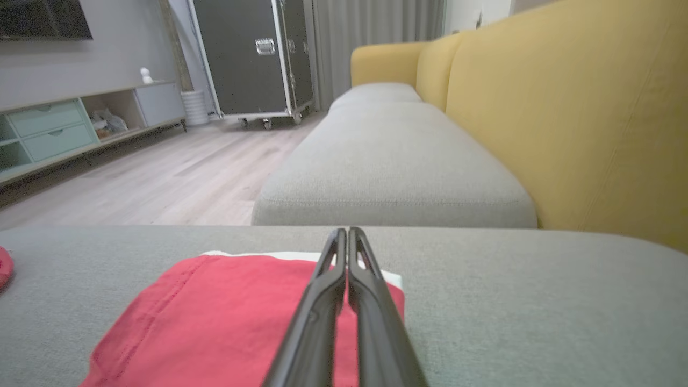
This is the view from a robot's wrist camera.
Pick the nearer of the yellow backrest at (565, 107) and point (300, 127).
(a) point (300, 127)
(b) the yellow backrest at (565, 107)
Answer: (b)
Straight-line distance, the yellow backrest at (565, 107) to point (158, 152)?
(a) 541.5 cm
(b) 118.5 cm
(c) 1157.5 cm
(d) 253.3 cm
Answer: (d)
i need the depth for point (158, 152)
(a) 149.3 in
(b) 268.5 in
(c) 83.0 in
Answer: (c)
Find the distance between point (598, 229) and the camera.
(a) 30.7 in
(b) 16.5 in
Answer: (b)
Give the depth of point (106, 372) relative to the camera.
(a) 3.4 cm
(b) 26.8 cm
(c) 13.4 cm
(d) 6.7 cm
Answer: (c)
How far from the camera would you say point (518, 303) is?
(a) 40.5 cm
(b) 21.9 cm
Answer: (b)
